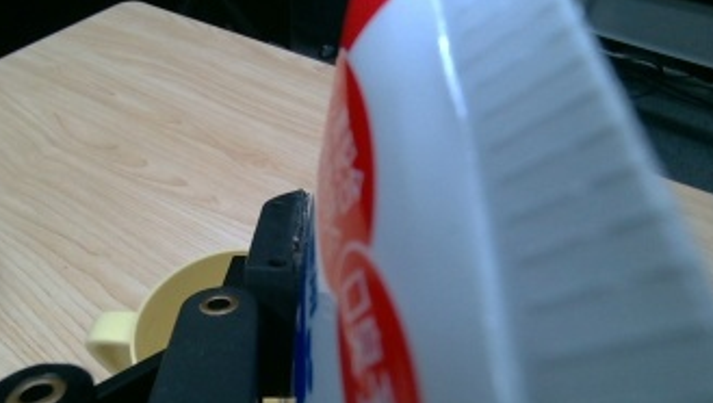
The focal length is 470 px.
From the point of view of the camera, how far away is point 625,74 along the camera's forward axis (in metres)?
1.795

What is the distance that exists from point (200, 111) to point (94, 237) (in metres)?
0.175

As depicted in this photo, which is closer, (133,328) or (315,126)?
(133,328)

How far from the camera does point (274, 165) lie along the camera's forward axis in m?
0.421

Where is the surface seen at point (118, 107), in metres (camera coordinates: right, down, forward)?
(-0.248, -0.098, 0.473)

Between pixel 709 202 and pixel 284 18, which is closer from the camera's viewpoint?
pixel 709 202

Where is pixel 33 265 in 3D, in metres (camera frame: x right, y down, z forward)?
(-0.241, 0.048, 0.331)

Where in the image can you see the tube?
(512, 239)

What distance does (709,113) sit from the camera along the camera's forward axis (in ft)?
5.402

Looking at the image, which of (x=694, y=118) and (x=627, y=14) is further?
(x=694, y=118)

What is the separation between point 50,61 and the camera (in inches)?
20.86

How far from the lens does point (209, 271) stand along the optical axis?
226mm

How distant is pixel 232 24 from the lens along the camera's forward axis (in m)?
1.436

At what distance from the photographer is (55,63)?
1.731 ft

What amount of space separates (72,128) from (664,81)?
1943 millimetres

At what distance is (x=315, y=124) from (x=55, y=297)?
270mm

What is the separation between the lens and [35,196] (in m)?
0.381

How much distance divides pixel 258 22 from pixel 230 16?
0.300ft
